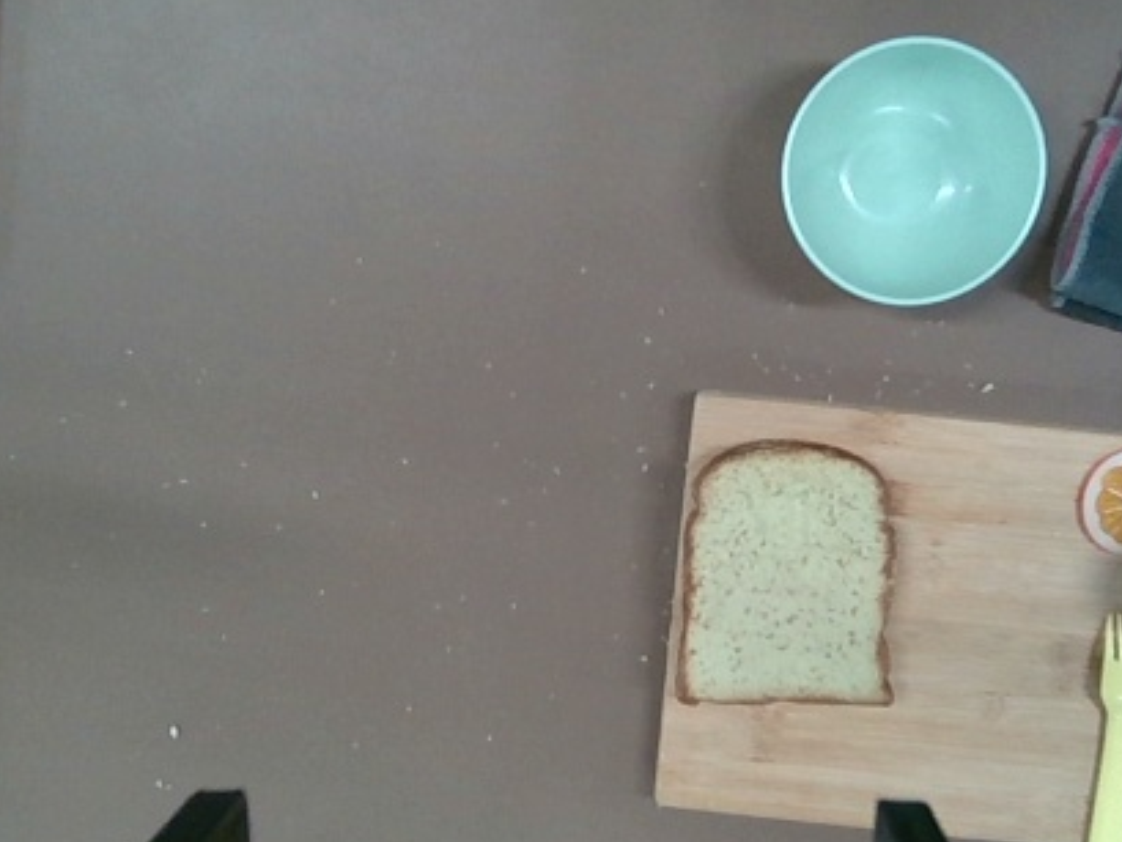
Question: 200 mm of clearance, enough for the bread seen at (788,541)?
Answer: yep

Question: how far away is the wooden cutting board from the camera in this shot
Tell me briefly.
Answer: 562 mm or so.

